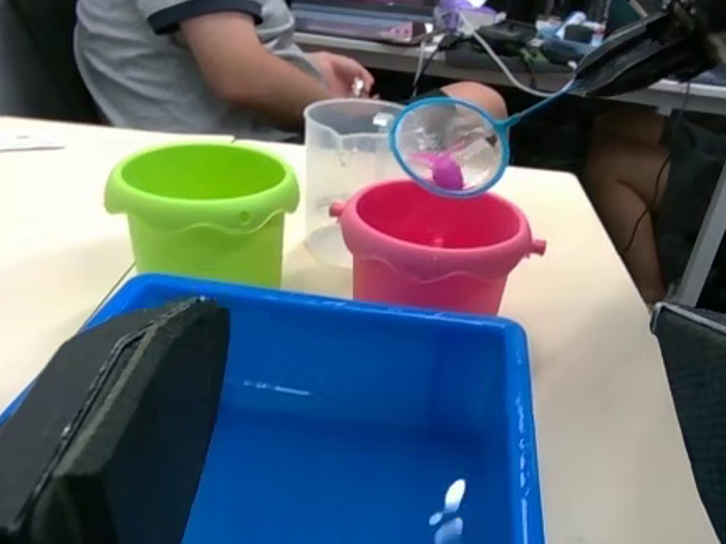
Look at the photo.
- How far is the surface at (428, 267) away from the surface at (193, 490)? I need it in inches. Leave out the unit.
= 11
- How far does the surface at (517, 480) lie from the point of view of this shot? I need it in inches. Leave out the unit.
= 9
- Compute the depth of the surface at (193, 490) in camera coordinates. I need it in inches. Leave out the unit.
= 3
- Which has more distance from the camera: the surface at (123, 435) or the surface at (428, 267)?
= surface at (428, 267)
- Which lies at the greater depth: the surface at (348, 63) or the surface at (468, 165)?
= surface at (348, 63)
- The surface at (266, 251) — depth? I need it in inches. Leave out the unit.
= 16
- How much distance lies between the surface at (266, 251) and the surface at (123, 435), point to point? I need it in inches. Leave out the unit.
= 14
